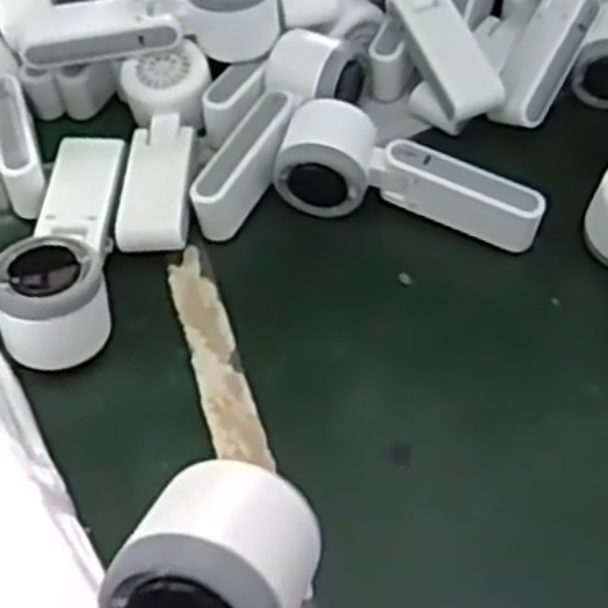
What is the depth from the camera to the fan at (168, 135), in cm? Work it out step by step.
Edge pixels: (183, 40), (175, 251)
Real size across the view ≈ 13.4 cm
Size in pixels = √((183 − 175)² + (251 − 40)²) = 211 px
Focal length ≈ 980 px
Distance = focal length × real size ÷ size in pixels = 980 × 13.4 ÷ 211 = 62.2 cm
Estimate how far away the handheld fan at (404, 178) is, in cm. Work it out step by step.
Edge pixels: (283, 138), (532, 245)
Real size across the view ≈ 17.2 cm
Size in pixels = √((532 − 283)² + (245 − 138)²) = 271 px
Distance = focal length × real size ÷ size in pixels = 980 × 17.2 ÷ 271 = 62.2 cm
